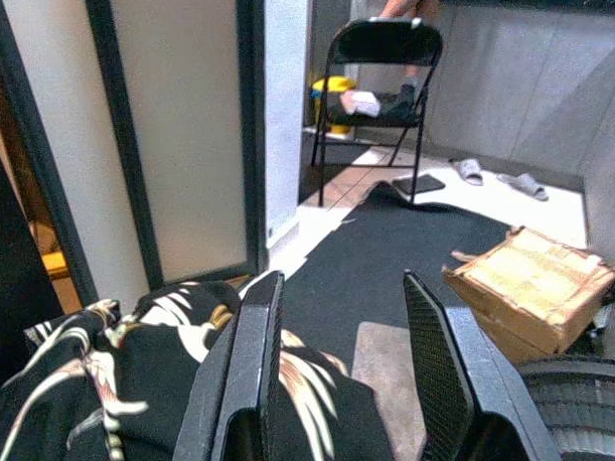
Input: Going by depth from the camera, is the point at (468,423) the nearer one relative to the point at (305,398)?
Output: yes
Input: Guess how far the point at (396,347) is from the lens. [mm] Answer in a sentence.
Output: I'd estimate 1080 millimeters.
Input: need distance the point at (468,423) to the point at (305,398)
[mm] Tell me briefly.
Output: 206 millimeters or so.
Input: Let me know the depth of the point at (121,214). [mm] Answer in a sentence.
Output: The depth is 940 millimeters.
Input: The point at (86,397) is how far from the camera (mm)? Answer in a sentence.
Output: I'd say 253 millimeters.
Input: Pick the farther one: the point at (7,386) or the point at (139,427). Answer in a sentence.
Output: I'd go with the point at (7,386).
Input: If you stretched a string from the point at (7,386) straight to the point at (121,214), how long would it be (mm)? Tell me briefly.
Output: Just about 695 millimeters.
